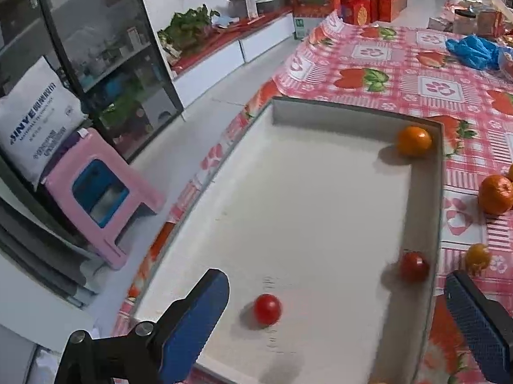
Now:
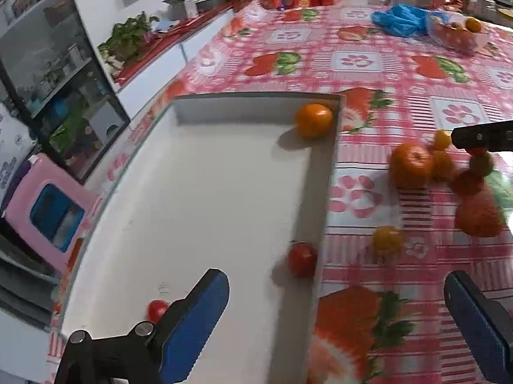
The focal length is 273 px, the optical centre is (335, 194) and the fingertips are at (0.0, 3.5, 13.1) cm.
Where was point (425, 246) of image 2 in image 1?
[505, 264]
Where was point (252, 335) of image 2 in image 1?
[361, 331]
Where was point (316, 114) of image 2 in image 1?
[417, 136]
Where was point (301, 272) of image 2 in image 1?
[412, 277]
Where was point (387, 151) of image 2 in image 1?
[474, 178]
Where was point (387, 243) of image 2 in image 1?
[481, 258]
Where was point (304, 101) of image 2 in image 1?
[405, 123]
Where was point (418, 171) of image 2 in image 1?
[506, 201]
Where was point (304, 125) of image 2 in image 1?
[405, 144]
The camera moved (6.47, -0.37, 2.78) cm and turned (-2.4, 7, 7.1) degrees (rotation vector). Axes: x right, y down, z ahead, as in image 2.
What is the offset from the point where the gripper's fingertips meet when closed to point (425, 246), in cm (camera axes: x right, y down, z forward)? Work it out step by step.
In image 1: (505, 264)
Lens distortion: too large to triangulate
Depth by eye ≈ 20.3 cm
Right of the camera ≈ 7.0 cm
Down from the camera ≈ 4.1 cm
From the fingertips = (right, down, depth) - fingertips = (7.0, 4.1, 20.3) - (0.0, 3.5, 13.1) = (7.0, 0.6, 7.2) cm
Between the fingers? no
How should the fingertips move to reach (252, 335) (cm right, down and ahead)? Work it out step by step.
In image 1: (361, 331)
Lens distortion: too large to triangulate
Depth by eye ≈ 16.3 cm
Right of the camera ≈ -5.7 cm
Down from the camera ≈ 9.7 cm
From the fingertips = (right, down, depth) - fingertips = (-5.7, 9.7, 16.3) - (0.0, 3.5, 13.1) = (-5.7, 6.2, 3.2) cm
Between the fingers? no
